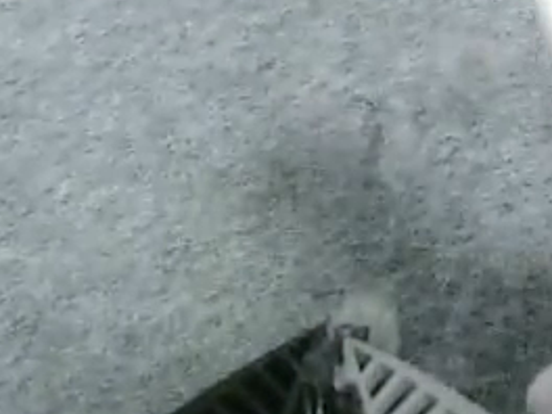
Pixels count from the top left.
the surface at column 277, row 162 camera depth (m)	0.30
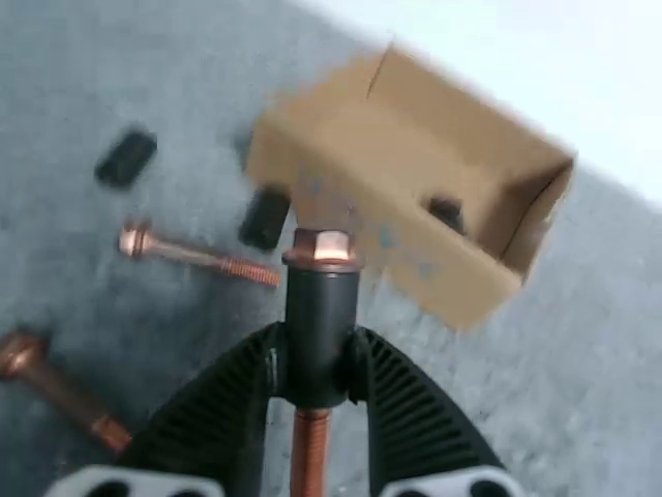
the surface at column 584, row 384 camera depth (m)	0.25
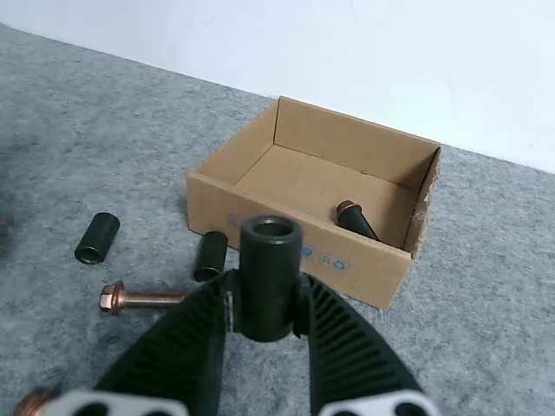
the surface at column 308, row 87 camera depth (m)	0.46
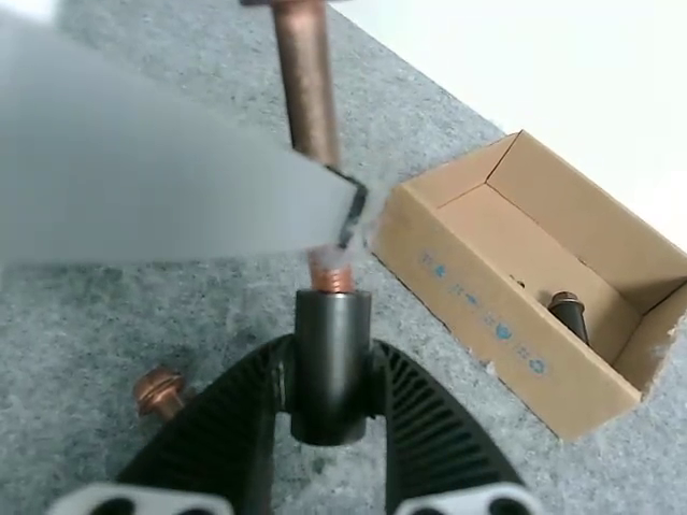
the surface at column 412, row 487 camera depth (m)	0.08
